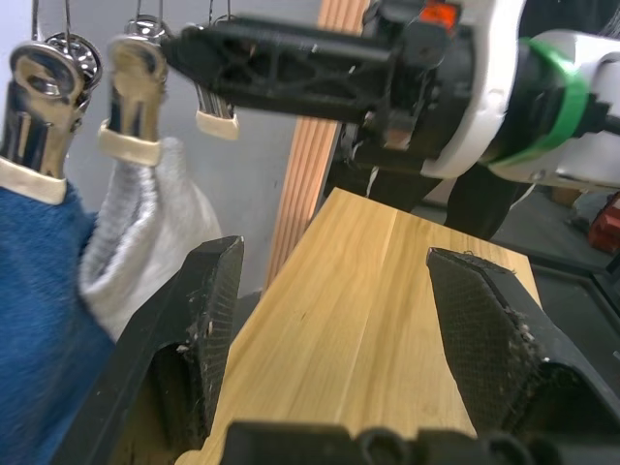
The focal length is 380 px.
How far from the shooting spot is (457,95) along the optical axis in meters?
0.111

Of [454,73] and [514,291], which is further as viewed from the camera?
[454,73]

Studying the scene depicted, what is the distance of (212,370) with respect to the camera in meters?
0.070

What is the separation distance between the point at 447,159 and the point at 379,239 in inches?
13.30

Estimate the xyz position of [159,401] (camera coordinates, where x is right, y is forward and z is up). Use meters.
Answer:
(-0.023, 0.060, -0.027)

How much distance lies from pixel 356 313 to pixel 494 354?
11.30 inches

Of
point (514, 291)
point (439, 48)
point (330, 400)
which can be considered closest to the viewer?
point (514, 291)

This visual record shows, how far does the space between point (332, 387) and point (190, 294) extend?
0.796ft

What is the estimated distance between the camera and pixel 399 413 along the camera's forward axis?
27.9 cm

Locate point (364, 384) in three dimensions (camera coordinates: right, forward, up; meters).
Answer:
(0.045, 0.292, -0.117)

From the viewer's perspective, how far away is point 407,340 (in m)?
0.335

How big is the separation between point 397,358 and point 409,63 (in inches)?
10.53

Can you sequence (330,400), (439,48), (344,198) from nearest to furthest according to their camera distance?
1. (439,48)
2. (330,400)
3. (344,198)

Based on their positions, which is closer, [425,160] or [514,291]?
[514,291]

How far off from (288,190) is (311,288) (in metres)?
0.155

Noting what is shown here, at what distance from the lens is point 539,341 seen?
0.202 feet

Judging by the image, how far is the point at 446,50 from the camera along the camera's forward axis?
0.346 feet

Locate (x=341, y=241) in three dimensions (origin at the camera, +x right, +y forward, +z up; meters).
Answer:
(0.041, 0.443, -0.011)

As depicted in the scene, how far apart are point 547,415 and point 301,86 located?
9.4 centimetres

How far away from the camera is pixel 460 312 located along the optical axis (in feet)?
0.273

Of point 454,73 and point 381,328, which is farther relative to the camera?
point 381,328

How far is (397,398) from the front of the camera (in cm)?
28.7

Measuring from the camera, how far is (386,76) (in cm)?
10.5
